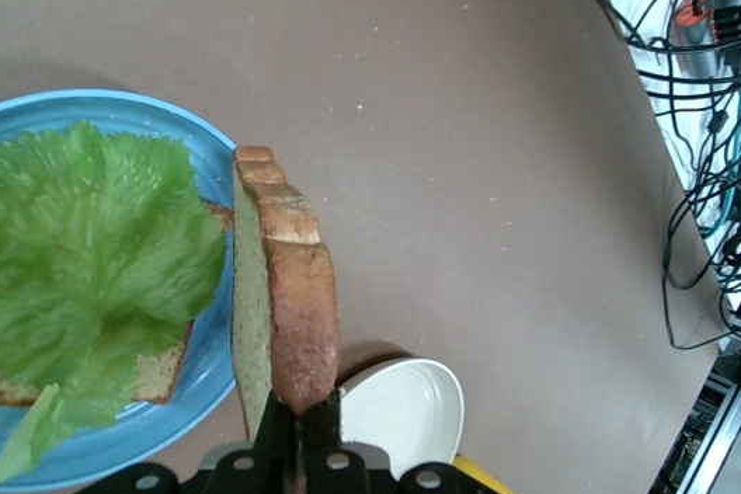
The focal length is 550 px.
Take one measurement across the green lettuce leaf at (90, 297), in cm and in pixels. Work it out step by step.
Physical span ≈ 13.7 cm
Endpoints: (40, 133), (123, 405)
Span in pixels = √((123 − 40)² + (405 − 133)²) = 284 px
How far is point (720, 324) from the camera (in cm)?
110.2
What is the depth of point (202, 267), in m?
0.272
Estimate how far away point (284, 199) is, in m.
0.163
